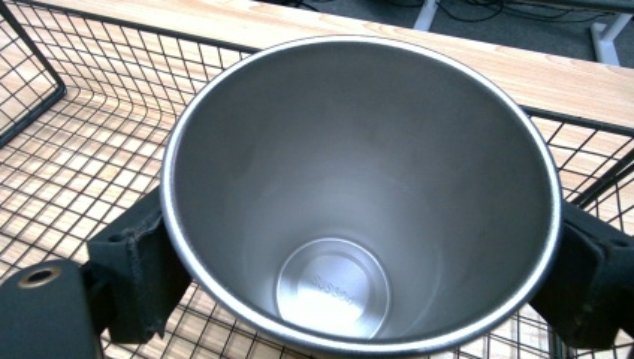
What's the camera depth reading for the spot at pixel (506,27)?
1.449 m
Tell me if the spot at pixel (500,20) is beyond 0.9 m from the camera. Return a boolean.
True
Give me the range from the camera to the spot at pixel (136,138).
0.230 m
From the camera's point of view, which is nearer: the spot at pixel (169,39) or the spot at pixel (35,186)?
The spot at pixel (35,186)
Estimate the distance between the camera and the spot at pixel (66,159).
0.220 m
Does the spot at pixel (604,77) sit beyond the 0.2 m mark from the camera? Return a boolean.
True
